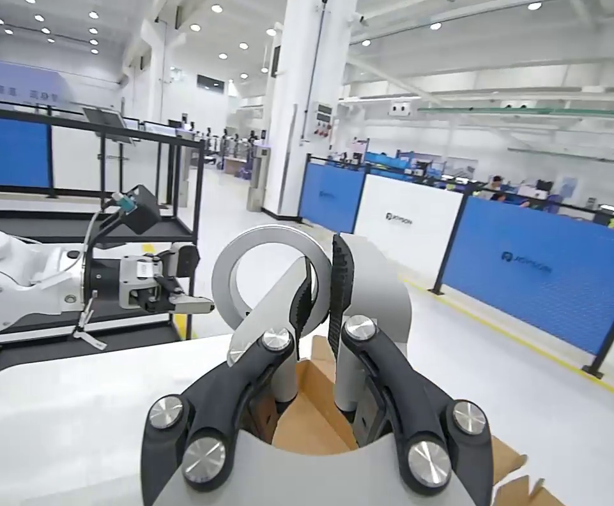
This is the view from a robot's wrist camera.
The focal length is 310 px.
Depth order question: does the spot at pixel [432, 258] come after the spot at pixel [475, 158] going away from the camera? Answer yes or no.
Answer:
no
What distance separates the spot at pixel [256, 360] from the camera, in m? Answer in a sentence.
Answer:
It's roughly 0.08 meters from the lens.
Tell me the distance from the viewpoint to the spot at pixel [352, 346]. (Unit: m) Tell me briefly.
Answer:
Looks like 0.09 meters.
